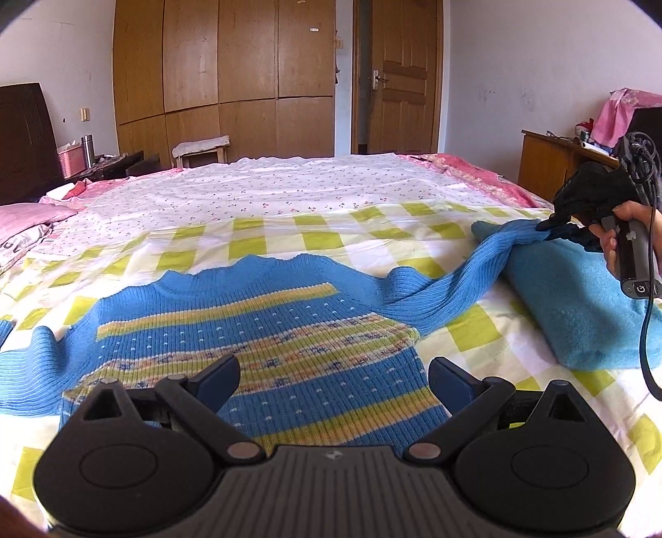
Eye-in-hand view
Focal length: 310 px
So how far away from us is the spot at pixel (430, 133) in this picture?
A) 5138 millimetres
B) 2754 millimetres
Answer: B) 2754 millimetres
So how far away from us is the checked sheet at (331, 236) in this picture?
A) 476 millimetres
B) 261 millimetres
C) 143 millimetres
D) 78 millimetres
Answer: A) 476 millimetres
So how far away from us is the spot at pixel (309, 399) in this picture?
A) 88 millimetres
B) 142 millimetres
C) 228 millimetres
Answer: C) 228 millimetres
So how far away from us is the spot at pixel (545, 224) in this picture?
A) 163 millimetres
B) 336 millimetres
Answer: B) 336 millimetres
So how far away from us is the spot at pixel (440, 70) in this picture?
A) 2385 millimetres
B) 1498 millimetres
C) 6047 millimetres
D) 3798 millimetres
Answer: A) 2385 millimetres
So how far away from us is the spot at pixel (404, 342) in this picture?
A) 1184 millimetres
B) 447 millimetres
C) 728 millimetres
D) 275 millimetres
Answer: D) 275 millimetres
